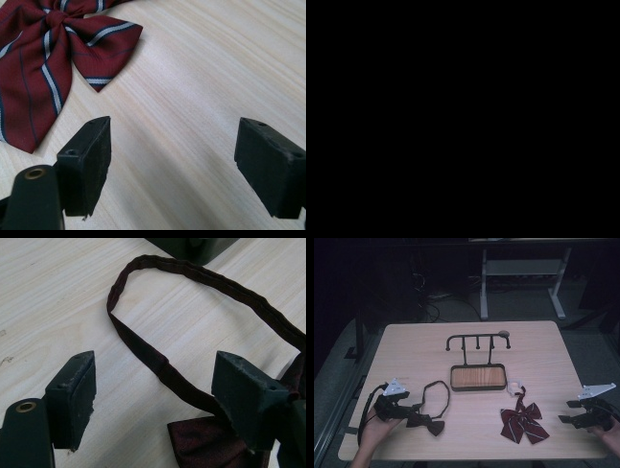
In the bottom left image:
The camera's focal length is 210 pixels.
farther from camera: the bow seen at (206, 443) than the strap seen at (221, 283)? No.
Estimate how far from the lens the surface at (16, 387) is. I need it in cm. The surface at (16, 387) sits about 14.0 cm away.
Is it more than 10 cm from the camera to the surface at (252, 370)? No.
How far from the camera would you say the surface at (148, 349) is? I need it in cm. 15.5 cm or so.
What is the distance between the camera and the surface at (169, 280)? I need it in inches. Approximately 7.6 in.
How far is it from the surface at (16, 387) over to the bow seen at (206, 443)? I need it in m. Approximately 0.134 m.
